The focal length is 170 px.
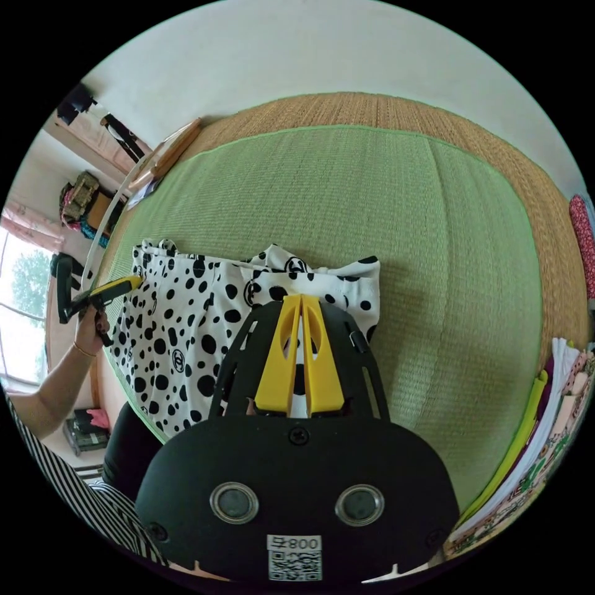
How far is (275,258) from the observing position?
0.220 m

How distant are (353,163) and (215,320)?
349 mm

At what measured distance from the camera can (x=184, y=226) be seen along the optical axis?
33.1cm

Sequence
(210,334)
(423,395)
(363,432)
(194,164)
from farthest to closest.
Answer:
(194,164) → (210,334) → (423,395) → (363,432)

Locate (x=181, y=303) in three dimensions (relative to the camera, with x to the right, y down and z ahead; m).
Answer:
(-0.207, -0.001, 0.268)

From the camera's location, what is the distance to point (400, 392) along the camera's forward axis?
0.533 ft

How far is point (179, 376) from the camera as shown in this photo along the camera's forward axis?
0.810 feet

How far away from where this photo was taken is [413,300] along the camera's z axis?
0.178 meters

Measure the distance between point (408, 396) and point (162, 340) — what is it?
1.336 feet

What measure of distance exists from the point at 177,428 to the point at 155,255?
37.0 centimetres

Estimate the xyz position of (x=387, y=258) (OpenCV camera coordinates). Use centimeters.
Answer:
(11.2, -5.7, 19.6)

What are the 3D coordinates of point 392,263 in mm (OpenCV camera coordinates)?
(117, -50, 193)

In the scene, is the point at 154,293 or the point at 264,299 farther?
the point at 154,293

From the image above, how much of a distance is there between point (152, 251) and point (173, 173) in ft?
1.400

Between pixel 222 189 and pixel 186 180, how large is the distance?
0.757 feet

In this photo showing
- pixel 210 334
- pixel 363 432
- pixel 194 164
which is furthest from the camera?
pixel 194 164

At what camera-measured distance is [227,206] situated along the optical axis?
0.297m

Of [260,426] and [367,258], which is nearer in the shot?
[260,426]

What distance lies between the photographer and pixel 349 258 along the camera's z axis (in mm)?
211

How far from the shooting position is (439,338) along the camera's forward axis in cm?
15.9

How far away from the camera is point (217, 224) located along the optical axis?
0.964 ft

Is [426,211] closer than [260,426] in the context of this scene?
No

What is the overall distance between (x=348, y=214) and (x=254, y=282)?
0.162m
